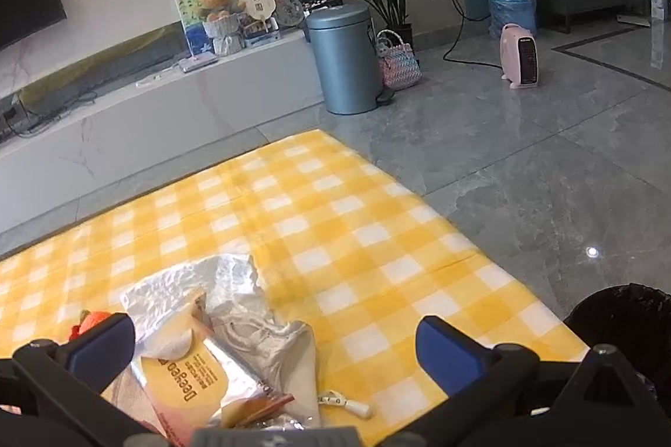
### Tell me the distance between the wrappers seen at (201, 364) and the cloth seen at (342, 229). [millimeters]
I'd say 204 millimeters.

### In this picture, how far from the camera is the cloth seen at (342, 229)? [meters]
0.42 meters or so.

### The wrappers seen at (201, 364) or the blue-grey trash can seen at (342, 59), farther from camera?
Probably the blue-grey trash can.

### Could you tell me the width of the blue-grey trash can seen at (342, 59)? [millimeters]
Just about 237 millimeters.

